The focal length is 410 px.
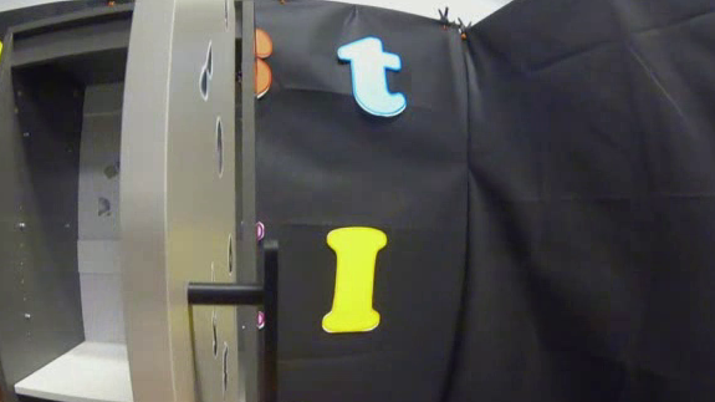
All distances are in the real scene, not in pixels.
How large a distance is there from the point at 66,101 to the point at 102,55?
0.191 metres

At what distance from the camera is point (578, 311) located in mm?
838

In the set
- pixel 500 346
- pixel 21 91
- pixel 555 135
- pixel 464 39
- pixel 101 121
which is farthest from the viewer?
pixel 464 39

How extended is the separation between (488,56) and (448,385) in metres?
1.190

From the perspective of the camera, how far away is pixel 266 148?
101.7cm

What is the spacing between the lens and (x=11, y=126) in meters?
0.421

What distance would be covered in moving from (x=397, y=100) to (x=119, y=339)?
99.5 centimetres

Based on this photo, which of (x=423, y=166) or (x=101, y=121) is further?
(x=423, y=166)

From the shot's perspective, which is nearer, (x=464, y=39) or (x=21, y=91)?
(x=21, y=91)

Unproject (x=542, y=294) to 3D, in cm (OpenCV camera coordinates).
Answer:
(49.2, 25.5, 95.7)

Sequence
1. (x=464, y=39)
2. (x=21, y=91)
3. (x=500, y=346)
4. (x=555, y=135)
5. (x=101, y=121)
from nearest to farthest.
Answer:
(x=21, y=91) → (x=101, y=121) → (x=555, y=135) → (x=500, y=346) → (x=464, y=39)

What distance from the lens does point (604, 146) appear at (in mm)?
786

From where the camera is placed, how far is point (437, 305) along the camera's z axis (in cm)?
117.8

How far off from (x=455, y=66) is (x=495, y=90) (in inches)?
6.96

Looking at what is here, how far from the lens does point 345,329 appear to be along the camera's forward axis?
1074 mm

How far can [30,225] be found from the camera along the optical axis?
1.556ft

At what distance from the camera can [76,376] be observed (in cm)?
45.1

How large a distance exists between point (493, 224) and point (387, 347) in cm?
51.1

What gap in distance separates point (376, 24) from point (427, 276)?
0.881 m

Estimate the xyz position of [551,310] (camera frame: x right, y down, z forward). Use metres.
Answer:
(0.507, 0.294, 0.919)

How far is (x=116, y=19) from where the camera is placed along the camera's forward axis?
1.514 feet

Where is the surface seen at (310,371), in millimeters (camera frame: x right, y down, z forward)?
(-113, 540, 1035)

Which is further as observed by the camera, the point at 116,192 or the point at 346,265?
the point at 346,265
